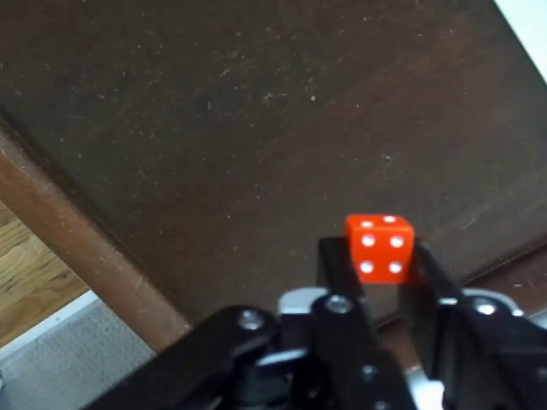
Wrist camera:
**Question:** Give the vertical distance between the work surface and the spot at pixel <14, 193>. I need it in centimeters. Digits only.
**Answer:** 2.5

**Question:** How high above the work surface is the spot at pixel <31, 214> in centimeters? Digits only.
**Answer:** 2.6

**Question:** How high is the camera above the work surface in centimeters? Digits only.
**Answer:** 39.7

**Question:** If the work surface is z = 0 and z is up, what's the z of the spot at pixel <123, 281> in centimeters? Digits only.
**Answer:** 1.7

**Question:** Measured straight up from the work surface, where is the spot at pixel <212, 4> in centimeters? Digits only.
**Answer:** 0.0

